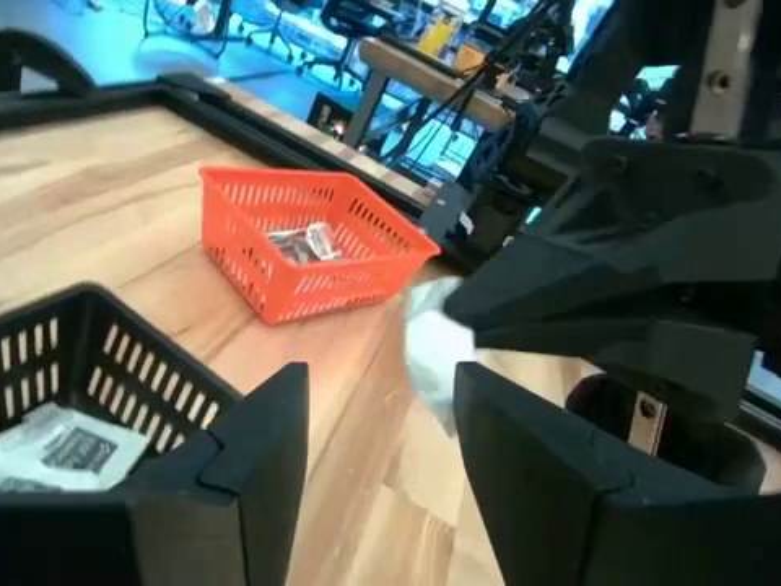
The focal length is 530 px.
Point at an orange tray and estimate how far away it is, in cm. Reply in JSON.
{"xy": [259, 201], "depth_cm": 40.6}
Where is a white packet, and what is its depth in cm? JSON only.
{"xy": [67, 440], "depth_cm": 21.6}
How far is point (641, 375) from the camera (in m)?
0.140
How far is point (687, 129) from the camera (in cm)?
13.9
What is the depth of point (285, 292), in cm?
32.4
